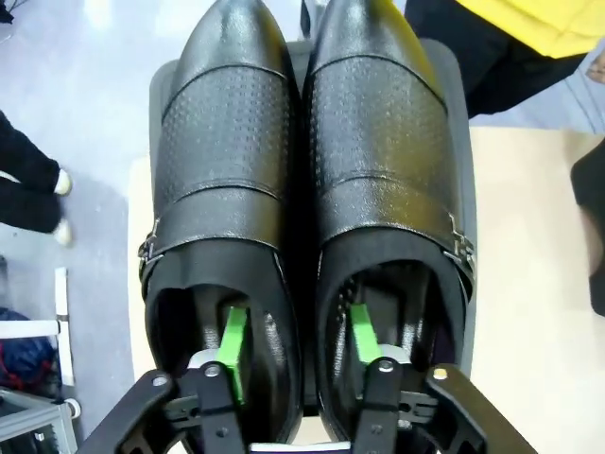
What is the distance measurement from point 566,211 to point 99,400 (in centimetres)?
160.6

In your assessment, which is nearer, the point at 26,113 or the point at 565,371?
the point at 565,371

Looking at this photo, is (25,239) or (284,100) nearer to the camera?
(284,100)

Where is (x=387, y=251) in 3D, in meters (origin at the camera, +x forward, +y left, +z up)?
(0.112, -0.029, -0.006)

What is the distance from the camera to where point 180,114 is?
151 mm

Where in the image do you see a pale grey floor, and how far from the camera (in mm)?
(85, 104), 1414 mm

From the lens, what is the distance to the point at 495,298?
28.3 centimetres

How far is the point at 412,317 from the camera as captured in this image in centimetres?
13.4

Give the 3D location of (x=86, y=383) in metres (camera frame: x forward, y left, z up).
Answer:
(1.167, 0.923, -0.649)

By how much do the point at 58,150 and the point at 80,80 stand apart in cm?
41.6

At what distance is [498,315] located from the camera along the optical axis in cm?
28.0

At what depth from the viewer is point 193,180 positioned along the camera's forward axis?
0.453ft

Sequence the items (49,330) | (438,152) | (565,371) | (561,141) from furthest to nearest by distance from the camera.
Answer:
(49,330), (561,141), (565,371), (438,152)

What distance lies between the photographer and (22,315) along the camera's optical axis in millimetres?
1214

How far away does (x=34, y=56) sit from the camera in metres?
1.548

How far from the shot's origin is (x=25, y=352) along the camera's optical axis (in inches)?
42.65

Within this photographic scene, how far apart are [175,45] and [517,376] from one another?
1.771 metres

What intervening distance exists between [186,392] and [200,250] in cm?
5.0

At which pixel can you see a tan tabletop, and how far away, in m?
[534, 284], 0.283 m
